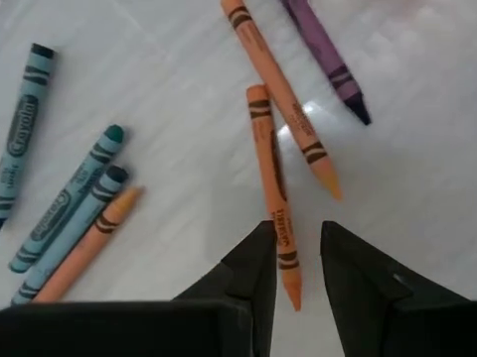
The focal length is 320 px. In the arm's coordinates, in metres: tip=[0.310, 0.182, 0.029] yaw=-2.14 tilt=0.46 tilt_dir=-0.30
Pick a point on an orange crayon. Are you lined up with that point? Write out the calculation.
Orange crayon: pixel (273, 188)
Spot straight below the gripper: (299, 233)
Gap right in the picture ≈ -0.009 m
Gap up in the picture ≈ 0.017 m
Picture right, in the arm's axes = (cos(yaw), sin(yaw)) = (cos(-2.14), sin(-2.14)) = (-0.539, -0.842)
Picture up, in the arm's axes = (-sin(yaw), cos(yaw)) = (0.842, -0.539)
Move = gap right × picture right + gap up × picture up = -0.009 × (-0.539, -0.842) + 0.017 × (0.842, -0.539) = (0.019, -0.002) m
Goal = tip + move = (0.310, 0.182) + (0.019, -0.002) = (0.329, 0.180) m
Distance to move = √(0.019² + (-0.002)²) = 0.019 m
Lined up (within 0.02 m)? 0.019 < 0.02, so yes
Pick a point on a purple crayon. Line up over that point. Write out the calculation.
Purple crayon: pixel (328, 55)
Spot straight below the gripper: (299, 233)
Gap right in the picture ≈ 0.012 m
Gap up in the picture ≈ 0.067 m
Picture right, in the arm's axes = (cos(yaw), sin(yaw)) = (cos(-2.14), sin(-2.14)) = (-0.539, -0.842)
Picture up, in the arm's axes = (-sin(yaw), cos(yaw)) = (0.842, -0.539)
Move = gap right × picture right + gap up × picture up = 0.012 × (-0.539, -0.842) + 0.067 × (0.842, -0.539) = (0.050, -0.046) m
Goal = tip + move = (0.310, 0.182) + (0.050, -0.046) = (0.360, 0.136) m
Distance to move = √(0.050² + (-0.046)²) = 0.068 m
Already lined up (within 0.02 m)? 0.068 ≥ 0.02, so no
